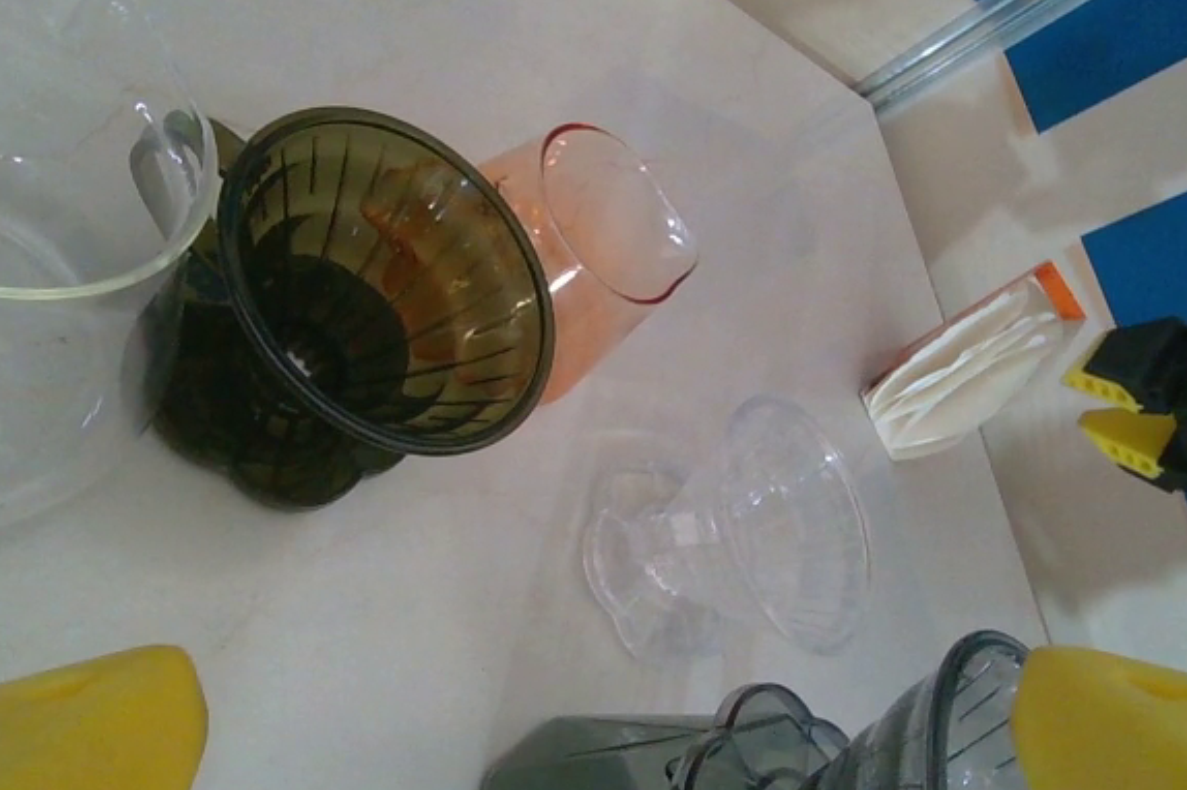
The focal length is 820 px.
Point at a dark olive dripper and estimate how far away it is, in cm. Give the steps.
Location: (377, 294)
Edge pixels: (334, 499), (403, 123)
Size in the image = sqrt((403 - 334)^2 + (499 - 123)^2) = 382 px
True size: about 12.3 cm
Depth = focal length * true size / size in the image = 820 * 12.3 / 382 = 26.4 cm
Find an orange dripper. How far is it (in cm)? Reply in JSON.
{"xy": [594, 253], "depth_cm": 29.5}
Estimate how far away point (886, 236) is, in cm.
74.7
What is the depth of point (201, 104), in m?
0.297
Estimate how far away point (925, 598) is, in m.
0.554
